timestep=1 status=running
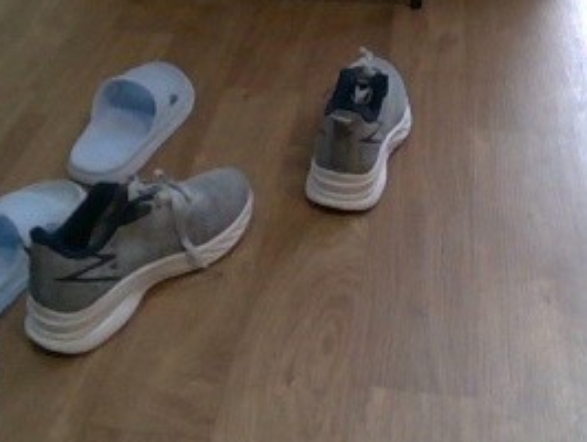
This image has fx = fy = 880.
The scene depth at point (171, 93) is 111 centimeters.
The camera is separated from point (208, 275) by 89 centimeters.
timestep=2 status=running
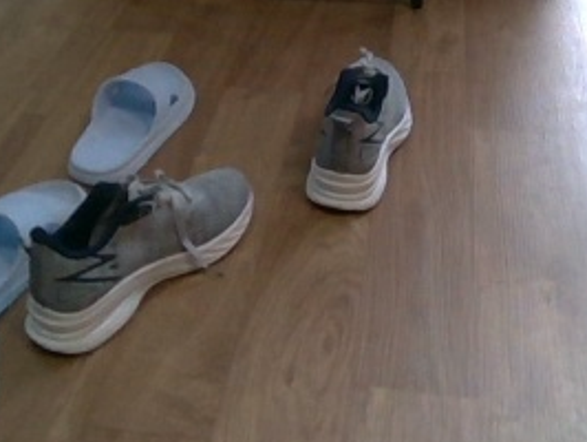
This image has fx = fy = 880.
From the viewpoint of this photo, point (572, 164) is 105 centimeters away.
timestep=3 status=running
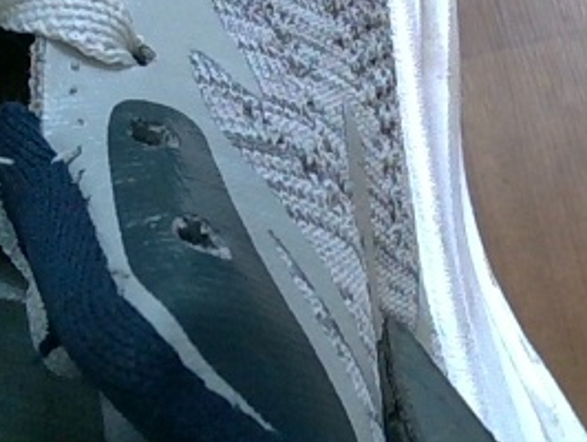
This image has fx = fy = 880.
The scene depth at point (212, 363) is 7 centimeters.
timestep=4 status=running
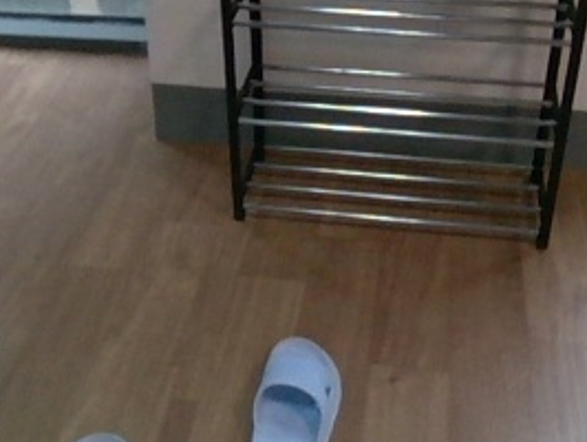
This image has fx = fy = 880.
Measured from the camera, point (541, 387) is 104 centimeters away.
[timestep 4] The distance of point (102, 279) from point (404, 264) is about 41 centimeters.
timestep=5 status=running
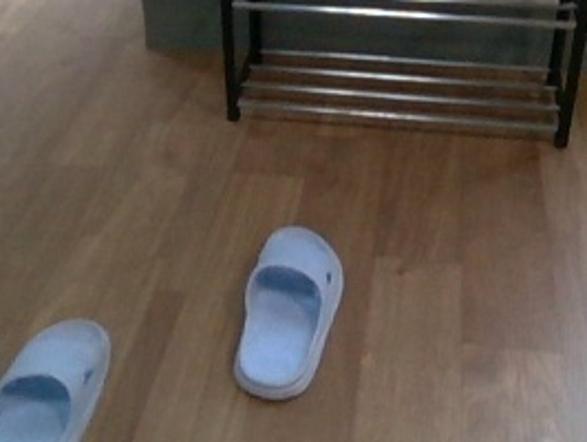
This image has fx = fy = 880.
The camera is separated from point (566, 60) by 129 centimeters.
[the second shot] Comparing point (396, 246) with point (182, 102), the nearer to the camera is point (396, 246).
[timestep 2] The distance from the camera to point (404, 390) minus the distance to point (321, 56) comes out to -51 centimeters.
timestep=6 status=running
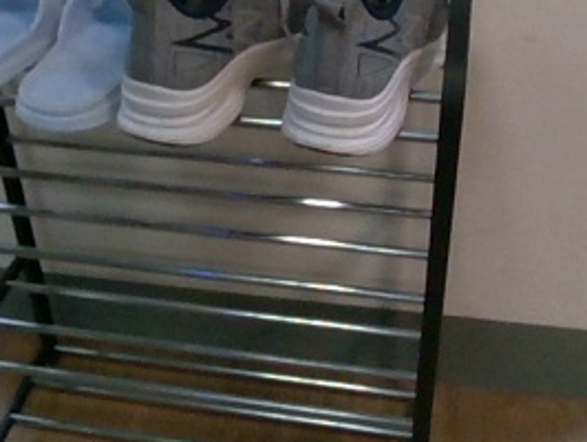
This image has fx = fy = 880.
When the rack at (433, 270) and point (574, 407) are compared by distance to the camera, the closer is the rack at (433, 270).
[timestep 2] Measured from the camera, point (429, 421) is 75 centimeters away.
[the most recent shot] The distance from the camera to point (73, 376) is 110 centimeters.
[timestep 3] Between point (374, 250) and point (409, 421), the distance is 3 centimeters.
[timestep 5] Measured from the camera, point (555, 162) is 112 centimeters away.
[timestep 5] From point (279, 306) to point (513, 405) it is 24 centimeters.
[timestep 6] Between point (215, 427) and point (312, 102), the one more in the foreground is point (312, 102).
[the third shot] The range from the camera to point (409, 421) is 8 centimeters.
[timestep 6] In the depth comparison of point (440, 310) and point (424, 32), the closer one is point (424, 32).
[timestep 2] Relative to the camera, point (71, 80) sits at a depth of 123 centimeters.
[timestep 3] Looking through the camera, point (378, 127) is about 12 centimeters away.
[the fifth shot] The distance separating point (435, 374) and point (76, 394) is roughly 33 centimeters.
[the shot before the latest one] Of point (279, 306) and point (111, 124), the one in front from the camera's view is point (279, 306).
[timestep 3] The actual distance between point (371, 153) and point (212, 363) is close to 5 centimeters.
